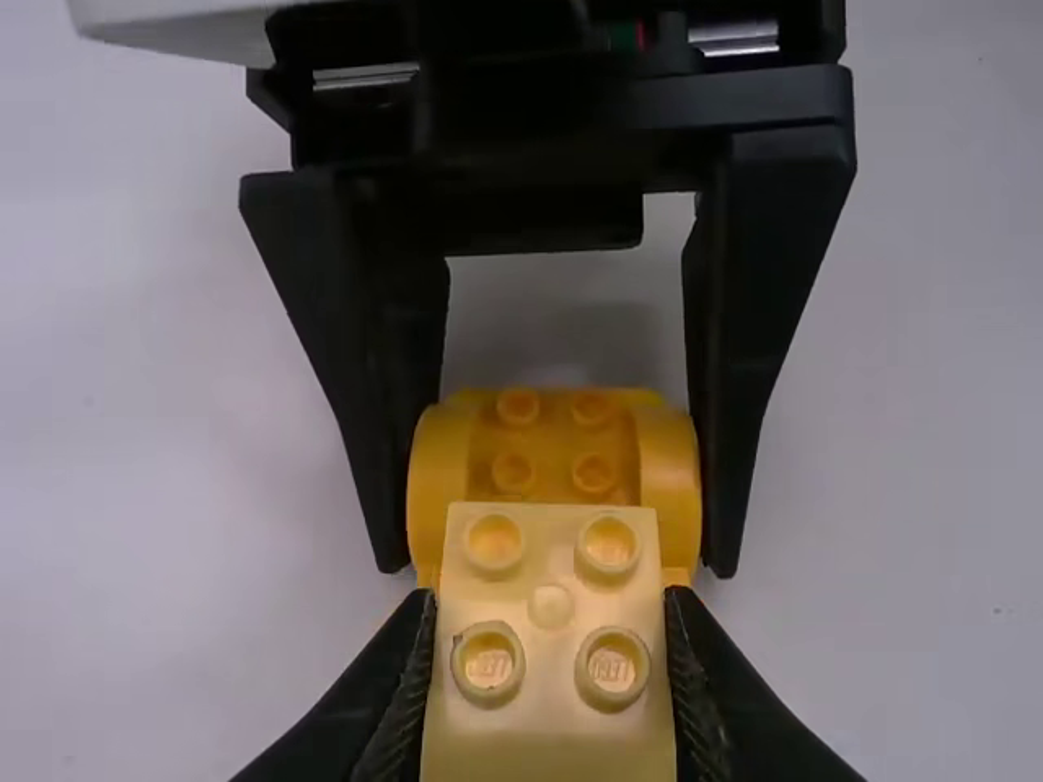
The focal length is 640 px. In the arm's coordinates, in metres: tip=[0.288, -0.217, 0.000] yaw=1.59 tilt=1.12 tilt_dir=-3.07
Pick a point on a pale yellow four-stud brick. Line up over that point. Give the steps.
Pale yellow four-stud brick: pixel (550, 608)
Where the gripper would land: (538, 628)
Gap right in the picture ~ 0.002 m
Gap up in the picture ~ 0.001 m
Picture right, in the arm's axes = (cos(yaw), sin(yaw)) = (cos(1.59), sin(1.59)) = (-0.019, 1.000)
Picture up, in the arm's axes = (-sin(yaw), cos(yaw)) = (-1.000, -0.019)
Move = gap right * picture right + gap up * picture up = 0.002 * (-0.019, 1.000) + 0.001 * (-1.000, -0.019) = (-0.001, 0.002) m
New position = tip + move = (0.288, -0.217) + (-0.001, 0.002) = (0.287, -0.215) m
Length of the move = sqrt((-0.001)**2 + 0.002**2) = 0.002 m
Lined up before the move (within 0.02 m)? 0.002 < 0.02, so yes
